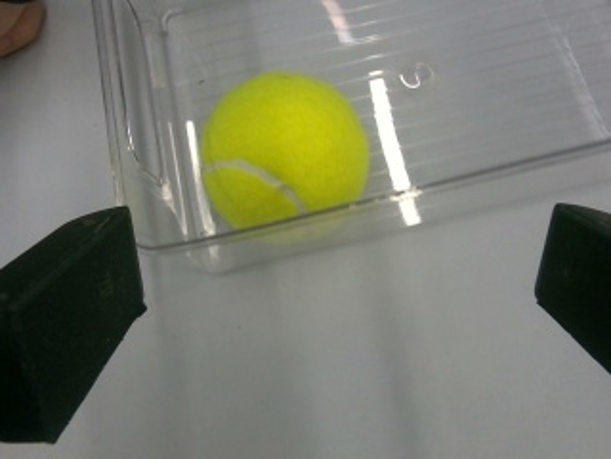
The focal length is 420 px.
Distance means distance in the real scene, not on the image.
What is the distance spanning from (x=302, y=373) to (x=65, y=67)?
0.212 m

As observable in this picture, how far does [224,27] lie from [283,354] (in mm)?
180

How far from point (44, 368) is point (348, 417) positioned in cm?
15.4

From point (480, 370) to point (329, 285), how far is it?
0.257 ft

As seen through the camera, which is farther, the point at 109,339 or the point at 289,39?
the point at 289,39

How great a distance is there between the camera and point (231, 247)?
207 mm

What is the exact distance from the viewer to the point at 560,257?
83 millimetres

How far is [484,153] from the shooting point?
211 millimetres

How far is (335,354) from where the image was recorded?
19.3cm

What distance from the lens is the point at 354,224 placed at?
0.206m

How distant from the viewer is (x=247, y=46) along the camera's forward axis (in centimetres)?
23.0

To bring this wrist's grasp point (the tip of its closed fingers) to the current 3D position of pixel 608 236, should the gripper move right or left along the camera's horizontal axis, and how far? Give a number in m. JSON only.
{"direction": "right", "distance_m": 0.044}

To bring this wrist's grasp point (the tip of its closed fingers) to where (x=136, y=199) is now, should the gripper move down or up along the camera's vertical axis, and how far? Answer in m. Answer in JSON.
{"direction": "up", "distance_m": 0.022}

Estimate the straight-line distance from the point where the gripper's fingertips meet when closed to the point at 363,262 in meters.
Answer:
0.092

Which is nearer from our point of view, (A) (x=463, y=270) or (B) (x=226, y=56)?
(A) (x=463, y=270)

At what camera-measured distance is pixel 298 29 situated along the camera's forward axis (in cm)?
23.2

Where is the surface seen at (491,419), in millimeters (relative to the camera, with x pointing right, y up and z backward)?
(83, -85, -183)

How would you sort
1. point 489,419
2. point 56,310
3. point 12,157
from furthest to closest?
point 12,157
point 489,419
point 56,310

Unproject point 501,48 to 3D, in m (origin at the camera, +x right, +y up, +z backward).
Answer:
(0.107, 0.098, -0.224)

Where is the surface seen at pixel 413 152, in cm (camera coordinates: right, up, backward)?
(5.6, 4.0, -21.3)

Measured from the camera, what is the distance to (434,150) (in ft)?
0.700

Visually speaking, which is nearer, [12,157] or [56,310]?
[56,310]

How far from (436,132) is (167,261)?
15.2 cm

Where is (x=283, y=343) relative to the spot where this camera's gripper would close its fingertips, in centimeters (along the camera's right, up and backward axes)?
(-2.0, -4.7, -8.4)

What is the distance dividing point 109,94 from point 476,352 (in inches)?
9.11

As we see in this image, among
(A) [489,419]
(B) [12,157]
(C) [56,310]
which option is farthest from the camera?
(B) [12,157]

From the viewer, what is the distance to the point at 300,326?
197 millimetres
